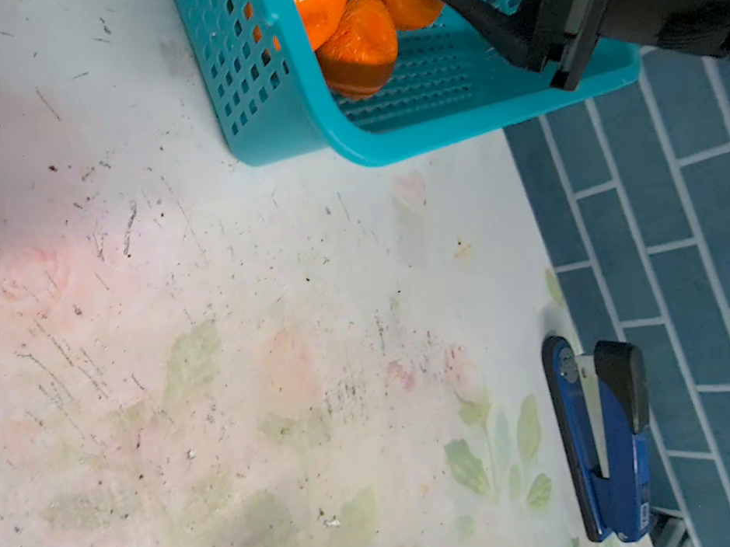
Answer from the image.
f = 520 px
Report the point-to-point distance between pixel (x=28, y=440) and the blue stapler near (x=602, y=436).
0.452m

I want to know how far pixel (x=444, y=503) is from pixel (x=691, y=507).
0.371m

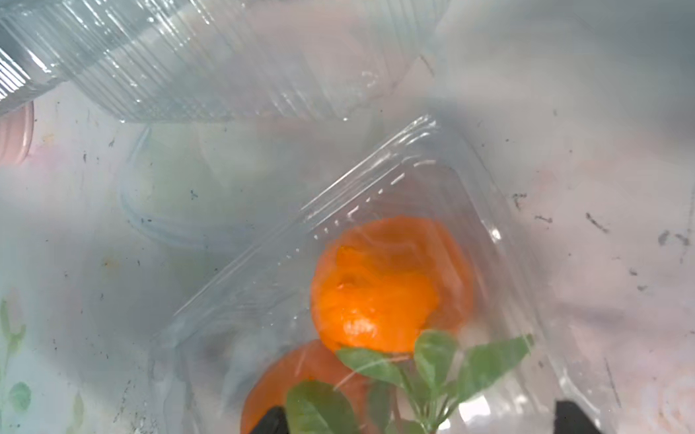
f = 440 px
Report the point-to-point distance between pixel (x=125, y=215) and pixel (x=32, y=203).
0.162m

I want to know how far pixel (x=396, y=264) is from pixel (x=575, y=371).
0.081m

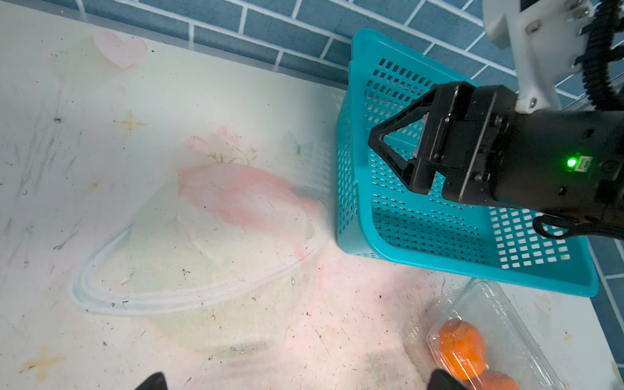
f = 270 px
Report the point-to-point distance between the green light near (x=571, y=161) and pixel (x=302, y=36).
0.355m

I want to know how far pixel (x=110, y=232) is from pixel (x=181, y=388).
0.146m

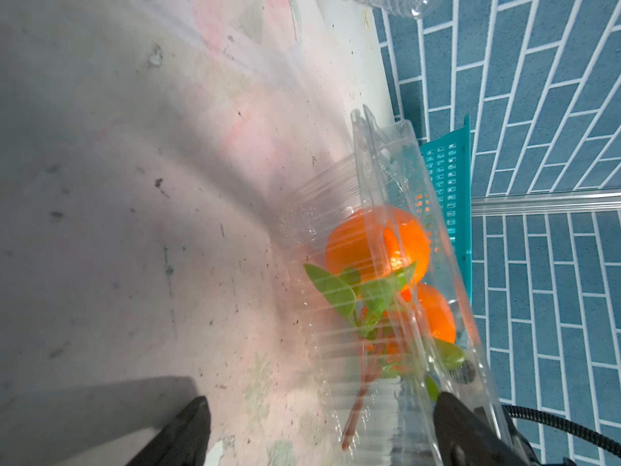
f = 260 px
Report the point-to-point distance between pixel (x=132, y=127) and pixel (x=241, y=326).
0.079m

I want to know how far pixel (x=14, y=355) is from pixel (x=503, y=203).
0.799m

